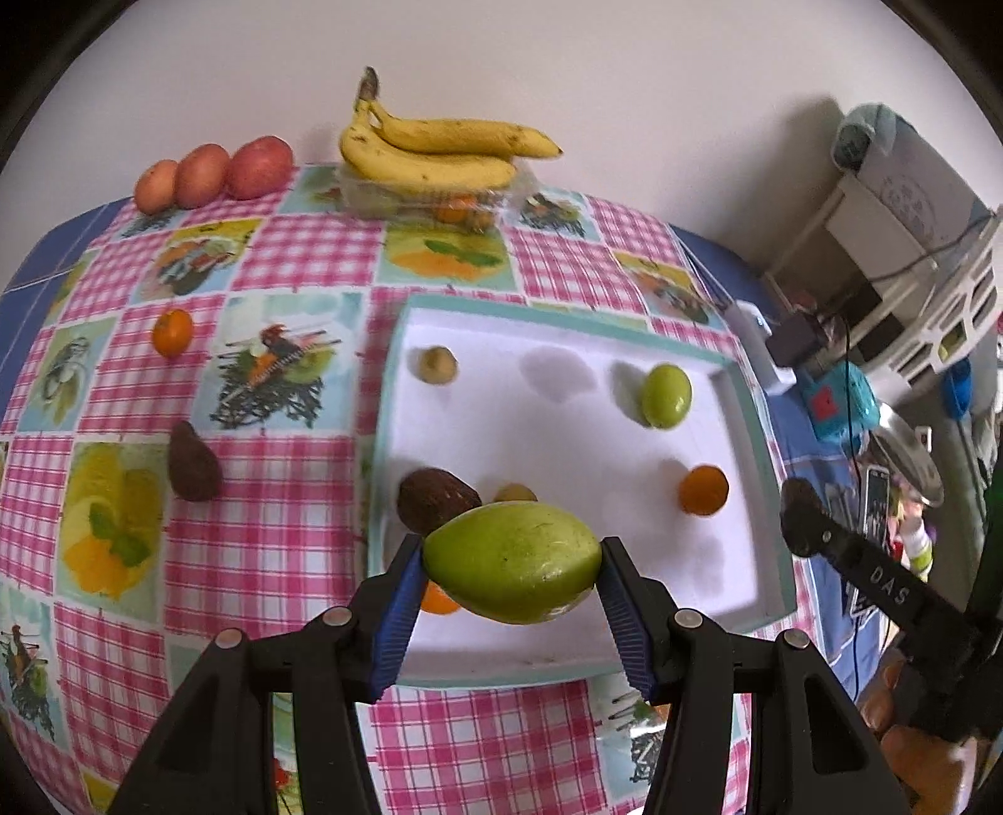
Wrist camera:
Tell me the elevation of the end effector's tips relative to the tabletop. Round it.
3 inches
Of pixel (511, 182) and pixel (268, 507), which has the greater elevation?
pixel (511, 182)
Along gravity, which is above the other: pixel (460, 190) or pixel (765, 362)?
pixel (460, 190)
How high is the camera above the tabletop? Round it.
8 inches
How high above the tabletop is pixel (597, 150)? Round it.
3 inches
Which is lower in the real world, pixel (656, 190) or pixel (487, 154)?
pixel (656, 190)
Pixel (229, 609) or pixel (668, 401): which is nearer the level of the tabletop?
pixel (229, 609)
